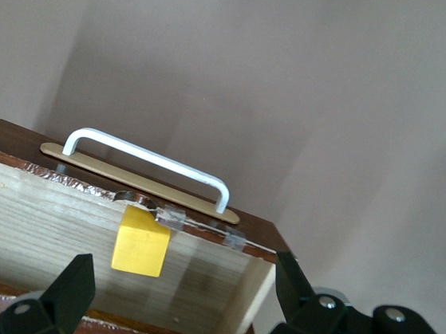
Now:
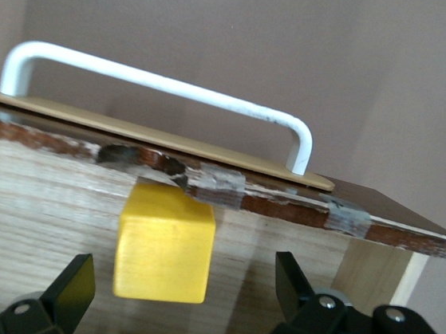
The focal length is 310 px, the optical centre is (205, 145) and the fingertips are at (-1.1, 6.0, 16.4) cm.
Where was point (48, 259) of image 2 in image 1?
[68, 243]
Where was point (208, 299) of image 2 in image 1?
[163, 277]
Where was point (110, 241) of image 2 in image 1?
[107, 236]
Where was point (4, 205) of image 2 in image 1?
[46, 208]
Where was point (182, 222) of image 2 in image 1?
[152, 232]
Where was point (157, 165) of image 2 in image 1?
[142, 202]
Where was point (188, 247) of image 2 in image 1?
[153, 246]
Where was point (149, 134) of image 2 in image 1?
[140, 183]
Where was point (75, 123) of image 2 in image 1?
[99, 175]
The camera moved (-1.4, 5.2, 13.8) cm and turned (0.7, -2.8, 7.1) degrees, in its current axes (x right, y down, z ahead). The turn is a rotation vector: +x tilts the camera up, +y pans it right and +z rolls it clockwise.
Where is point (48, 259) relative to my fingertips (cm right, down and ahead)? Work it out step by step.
In image 1: (68, 243)
Lens distortion: small
Corrected for the turn = (68, 243) rotated by (-0.7, 2.8, -7.1) degrees = (98, 260)
Disparity in x = 98 − 48 = 50 px
Pixels from centre = 98 − 205 = -107 px
Depth = (focal length × move right − pixels from centre × move ahead) / disparity = (310 × (-1.4) − (-107) × 13.8) / 50 = (-434 − (-1476.6)) / 50 = 1042.6 / 50 = 20.9 cm
Right of the camera ≈ -10.7 cm
Down from the camera ≈ 7.8 cm
Offset = (right, down, depth) − fingertips = (-10.7, 7.8, 20.9) − (-1.1, 6.0, 16.4) = (-9.6, 1.8, 4.5) cm
If I closed now, would that point be between the fingertips? no
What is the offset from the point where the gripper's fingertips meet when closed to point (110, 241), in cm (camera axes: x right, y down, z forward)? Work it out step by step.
In image 1: (107, 236)
Lens distortion: small
Corrected for the turn = (107, 236) rotated by (-0.7, 2.8, -7.1) degrees = (135, 249)
Disparity in x = 135 − 110 = 25 px
Pixels from centre = 135 − 205 = -70 px
Depth = (focal length × move right − pixels from centre × move ahead) / disparity = (310 × (-1.4) − (-70) × 13.8) / 25 = (-434 − (-966)) / 25 = 532 / 25 = 21.3 cm
Right of the camera = (x − centre x) × depth / focal length = (110 − 205) × 21.3 / 310 = -6.5 cm
Down from the camera = (y − centre y) × depth / focal length = (241 − 145) × 21.3 / 310 = 6.6 cm
Offset = (right, down, depth) − fingertips = (-6.5, 6.6, 21.3) − (-1.1, 6.0, 16.4) = (-5.4, 0.6, 4.9) cm
If I closed now, would that point be between the fingertips? no
